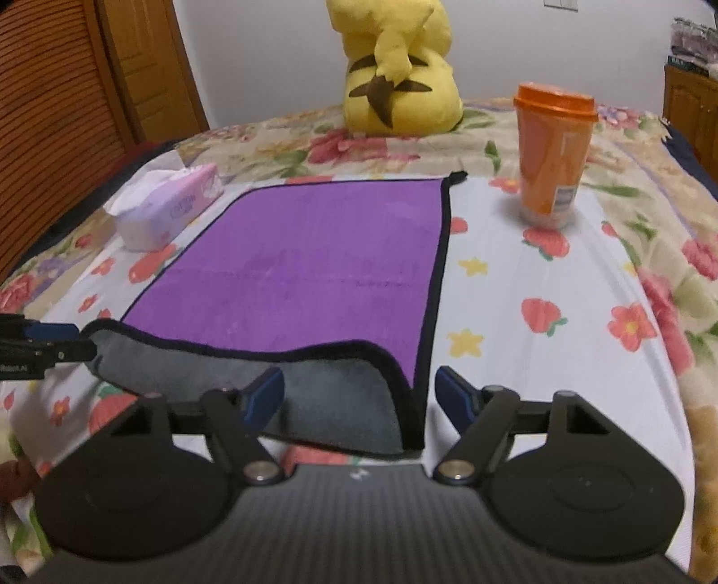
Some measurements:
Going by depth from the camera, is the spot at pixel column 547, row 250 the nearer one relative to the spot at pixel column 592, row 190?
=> yes
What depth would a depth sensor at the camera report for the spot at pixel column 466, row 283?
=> about 24.2 cm
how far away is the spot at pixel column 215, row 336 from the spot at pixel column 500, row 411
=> about 21.4 cm
